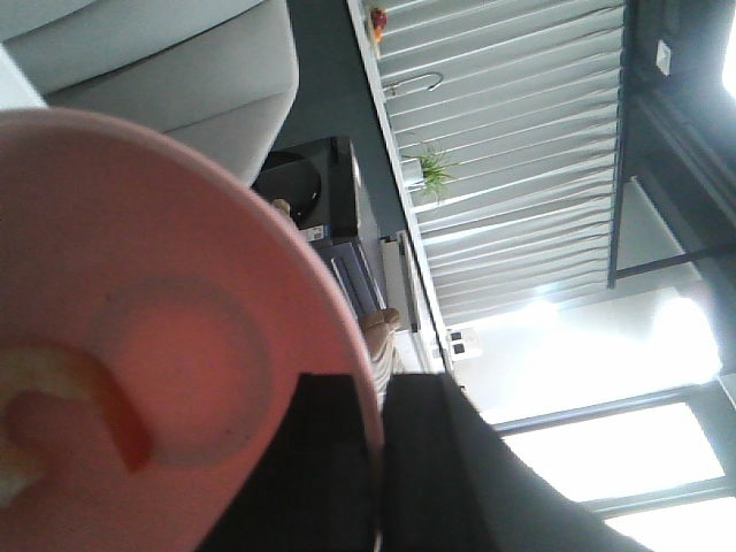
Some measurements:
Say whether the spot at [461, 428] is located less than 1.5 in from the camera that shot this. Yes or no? no
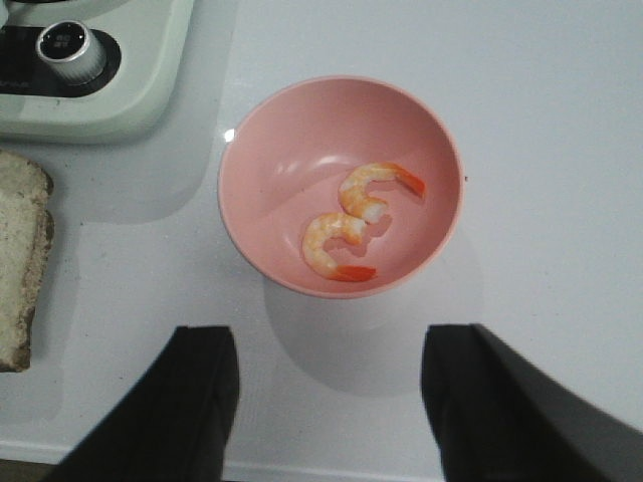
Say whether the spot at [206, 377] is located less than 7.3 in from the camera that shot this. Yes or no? yes
